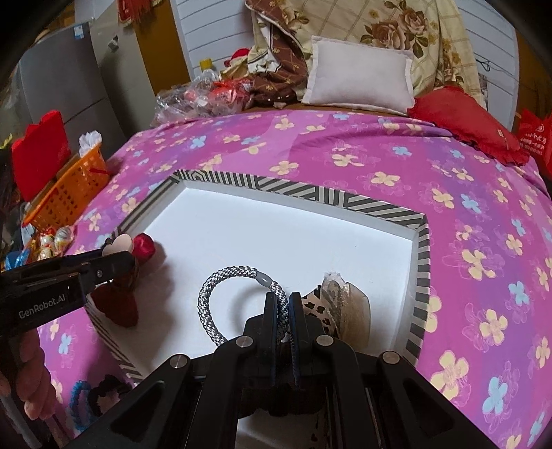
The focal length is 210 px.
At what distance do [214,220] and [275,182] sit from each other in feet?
0.278

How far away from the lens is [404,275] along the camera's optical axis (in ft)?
0.535

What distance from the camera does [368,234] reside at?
19.6 centimetres

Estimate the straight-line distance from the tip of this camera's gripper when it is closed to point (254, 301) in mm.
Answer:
49

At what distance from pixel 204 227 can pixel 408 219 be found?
218 mm

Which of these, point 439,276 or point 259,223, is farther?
point 259,223

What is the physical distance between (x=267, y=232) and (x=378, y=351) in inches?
5.96

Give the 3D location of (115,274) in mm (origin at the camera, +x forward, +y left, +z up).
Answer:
(125, 122, -22)

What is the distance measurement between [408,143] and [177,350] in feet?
1.545

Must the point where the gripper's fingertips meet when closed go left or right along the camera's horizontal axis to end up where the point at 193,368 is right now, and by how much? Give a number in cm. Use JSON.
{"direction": "left", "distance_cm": 3.3}

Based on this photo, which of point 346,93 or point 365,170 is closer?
point 365,170

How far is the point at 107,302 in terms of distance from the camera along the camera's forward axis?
0.164 m

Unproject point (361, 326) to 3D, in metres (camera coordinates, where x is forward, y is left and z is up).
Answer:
(0.116, -0.051, -0.049)

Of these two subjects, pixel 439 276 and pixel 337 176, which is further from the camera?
pixel 337 176

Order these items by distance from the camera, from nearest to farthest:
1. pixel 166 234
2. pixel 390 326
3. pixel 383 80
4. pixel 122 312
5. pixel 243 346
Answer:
pixel 243 346, pixel 390 326, pixel 122 312, pixel 166 234, pixel 383 80

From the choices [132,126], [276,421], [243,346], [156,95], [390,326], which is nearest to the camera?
[243,346]

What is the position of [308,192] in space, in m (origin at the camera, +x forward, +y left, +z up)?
(0.208, -0.031, 0.053)

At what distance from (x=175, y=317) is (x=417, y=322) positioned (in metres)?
0.195

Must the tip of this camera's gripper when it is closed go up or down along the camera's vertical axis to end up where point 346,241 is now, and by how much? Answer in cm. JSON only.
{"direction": "up", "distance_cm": 4.0}

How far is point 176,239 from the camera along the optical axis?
0.234m

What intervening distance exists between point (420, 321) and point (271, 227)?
0.539ft

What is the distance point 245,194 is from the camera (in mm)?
254

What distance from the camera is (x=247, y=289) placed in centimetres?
18.0

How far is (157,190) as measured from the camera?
261 mm

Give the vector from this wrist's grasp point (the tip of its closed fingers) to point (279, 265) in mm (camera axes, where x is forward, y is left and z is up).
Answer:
(62, -1, 19)

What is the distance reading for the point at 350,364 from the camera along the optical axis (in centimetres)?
6.2

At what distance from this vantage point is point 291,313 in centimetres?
10.1
